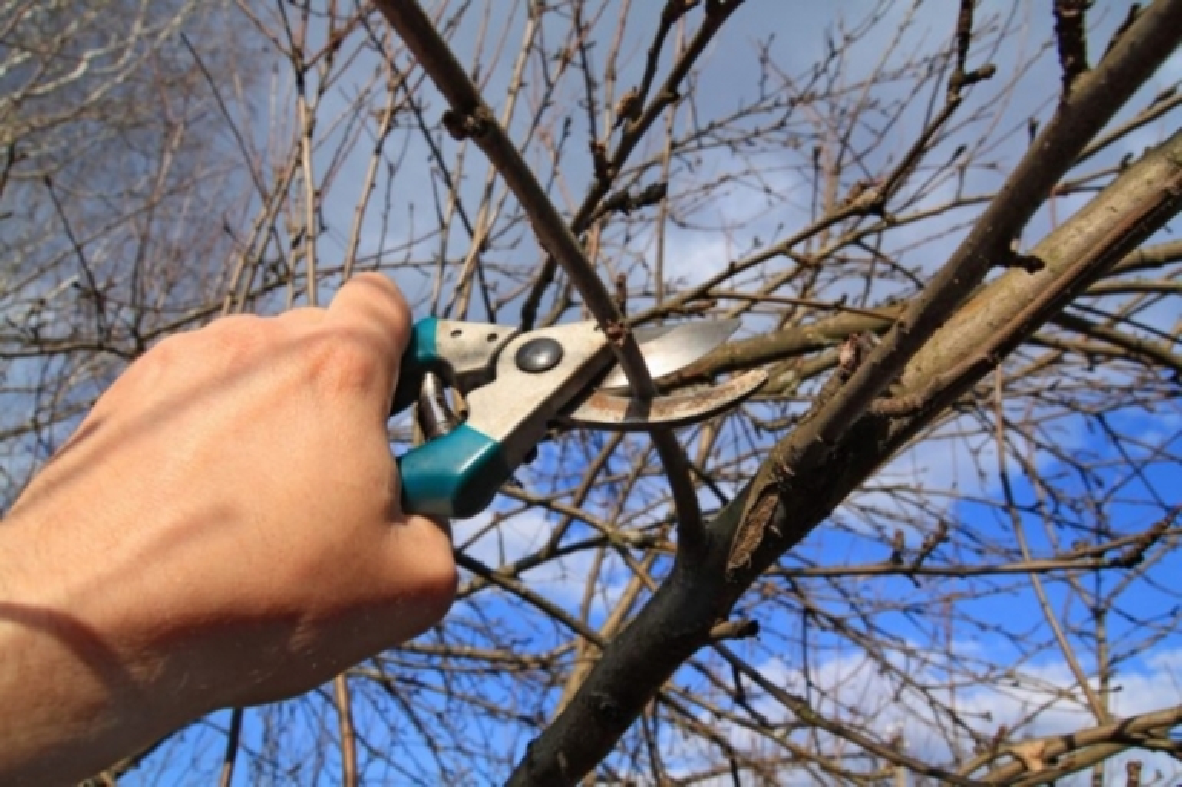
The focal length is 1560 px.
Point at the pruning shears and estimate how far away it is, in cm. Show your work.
Location: (534, 398)
Opposite edges: (393, 410), (765, 373)
Size in pixels = sqrt((765 - 393)^2 + (410 - 373)^2) = 374 px
Actual size: about 12.9 cm
Depth = focal length * actual size / size in pixels = 1560 * 12.9 / 374 = 53.8 cm
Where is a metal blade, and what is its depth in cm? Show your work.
Location: (663, 405)
Opposite edges: (559, 419), (766, 381)
Size in pixels = sqrt((766 - 559)^2 + (419 - 381)^2) = 210 px
Actual size: about 6.9 cm
Depth = focal length * actual size / size in pixels = 1560 * 6.9 / 210 = 51.3 cm
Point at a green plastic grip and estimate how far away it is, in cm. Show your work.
Location: (453, 474)
Opposite edges: (402, 491), (504, 456)
Size in pixels = sqrt((504 - 402)^2 + (491 - 456)^2) = 108 px
Actual size: about 3.4 cm
Depth = focal length * actual size / size in pixels = 1560 * 3.4 / 108 = 49.1 cm
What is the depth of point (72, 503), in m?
0.441
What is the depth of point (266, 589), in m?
0.427
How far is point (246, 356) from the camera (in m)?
0.481
